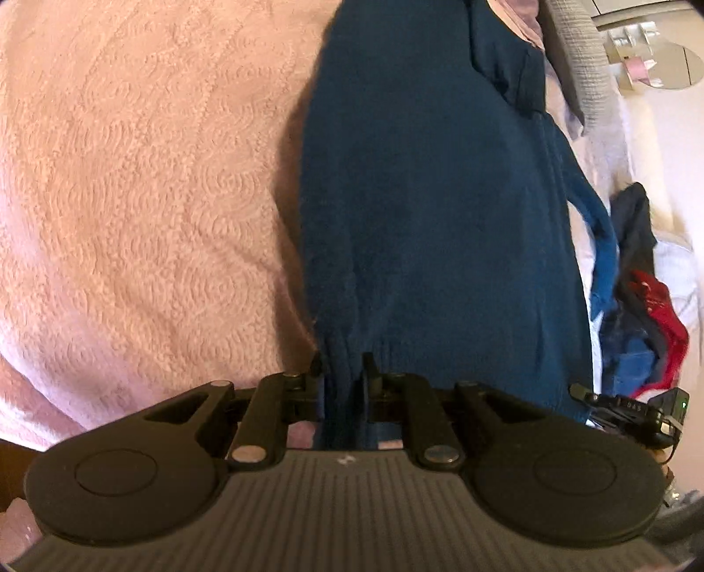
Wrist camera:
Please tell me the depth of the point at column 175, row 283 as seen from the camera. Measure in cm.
13.3
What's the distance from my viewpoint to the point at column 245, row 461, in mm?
61
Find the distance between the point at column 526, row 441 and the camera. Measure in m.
0.063
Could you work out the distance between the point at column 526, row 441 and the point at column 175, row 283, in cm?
14.1
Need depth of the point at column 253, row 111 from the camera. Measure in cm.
15.4
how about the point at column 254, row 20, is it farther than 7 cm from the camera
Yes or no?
yes
